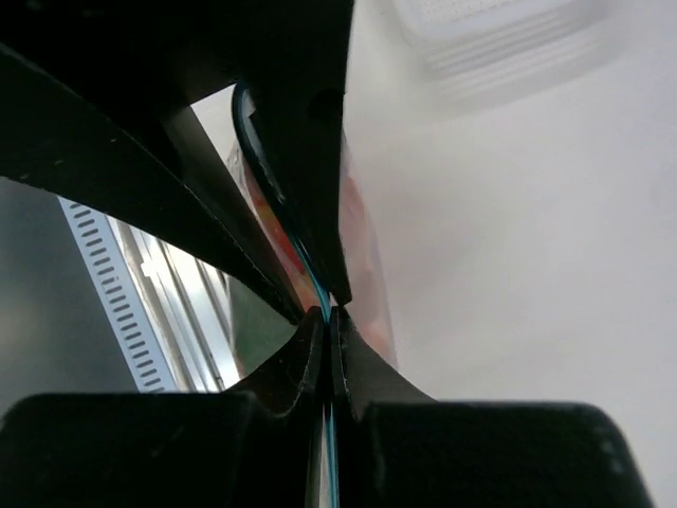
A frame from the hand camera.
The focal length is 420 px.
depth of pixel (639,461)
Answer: Around 0.506 meters.
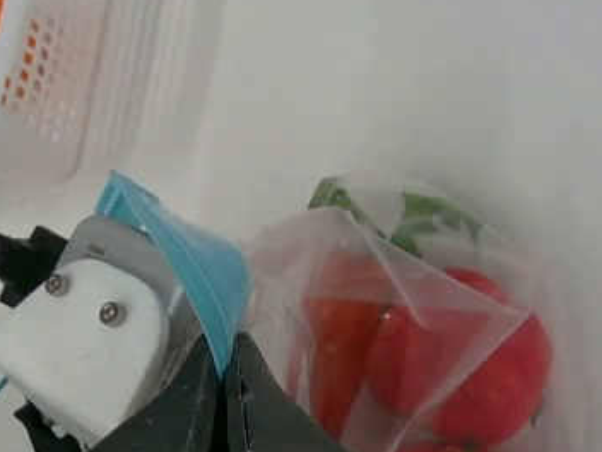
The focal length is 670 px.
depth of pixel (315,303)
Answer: Around 0.316 meters.
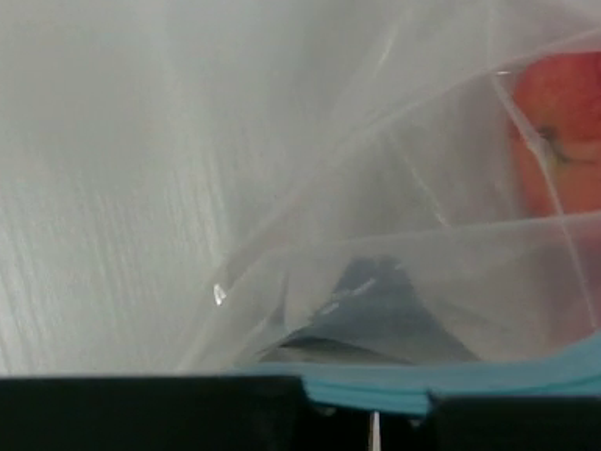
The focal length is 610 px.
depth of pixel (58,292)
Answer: Around 0.211 meters.
